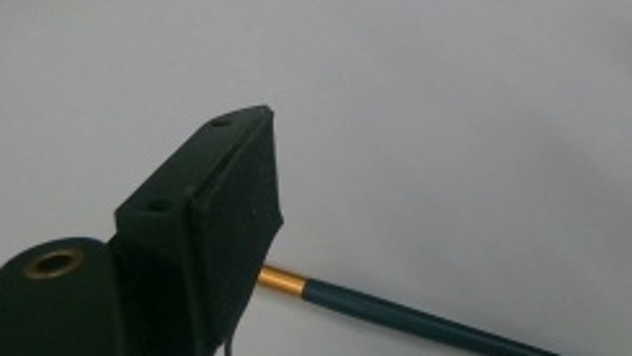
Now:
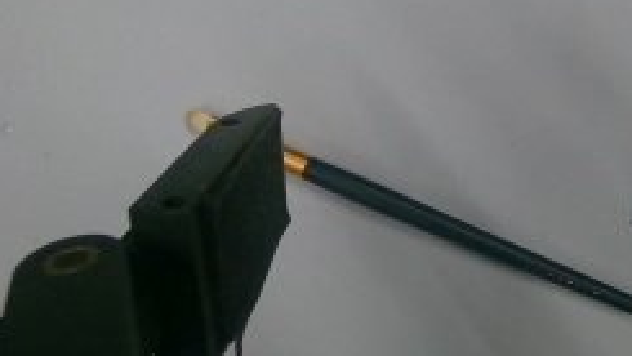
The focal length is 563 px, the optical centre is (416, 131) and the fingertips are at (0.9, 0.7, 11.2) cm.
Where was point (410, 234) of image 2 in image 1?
[408, 342]
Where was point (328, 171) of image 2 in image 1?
[327, 289]
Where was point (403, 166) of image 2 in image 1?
[399, 278]
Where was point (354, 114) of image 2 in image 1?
[349, 234]
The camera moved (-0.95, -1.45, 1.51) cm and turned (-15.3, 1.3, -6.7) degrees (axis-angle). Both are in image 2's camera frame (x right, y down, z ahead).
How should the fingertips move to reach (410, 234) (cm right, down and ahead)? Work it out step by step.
In image 1: (408, 342)
Lens distortion: small
Corrected for the turn = (408, 342) rotated by (15.3, -1.3, 6.7) degrees = (381, 180)
Shift in y = 180 - 234 = -54 px
Pixels from centre = 180 - 131 = 49 px
Depth = (focal length * move down - pixels from centre * move ahead) / shift = (563 * (-1.45) - 49 * 1.51) / (-54) = (-816.35 - 73.99) / (-54) = -890.34 / (-54) = 16.5 cm
Right of the camera = (x - centre x) * depth / focal length = (410 - 416) * 16.5 / 563 = -0.2 cm
Down from the camera = (y - centre y) * depth / focal length = (234 - 131) * 16.5 / 563 = 3.0 cm
Offset = (right, down, depth) - fingertips = (-0.2, 3.0, 16.5) - (0.9, 0.7, 11.2) = (-1.1, 2.3, 5.3) cm
Between the fingers? no
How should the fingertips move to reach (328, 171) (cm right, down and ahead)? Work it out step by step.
In image 1: (327, 289)
Lens distortion: small
Corrected for the turn = (327, 289) rotated by (15.3, -1.3, 6.7) degrees = (308, 124)
Shift in y = 124 - 171 = -47 px
Pixels from centre = 124 - 131 = -7 px
Depth = (focal length * move down - pixels from centre * move ahead) / shift = (563 * (-1.45) - (-7) * 1.51) / (-47) = (-816.35 - (-10.57)) / (-47) = -805.78 / (-47) = 17.1 cm
Right of the camera = (x - centre x) * depth / focal length = (328 - 416) * 17.1 / 563 = -2.7 cm
Down from the camera = (y - centre y) * depth / focal length = (171 - 131) * 17.1 / 563 = 1.2 cm
Offset = (right, down, depth) - fingertips = (-2.7, 1.2, 17.1) - (0.9, 0.7, 11.2) = (-3.6, 0.5, 5.9) cm
Between the fingers? no
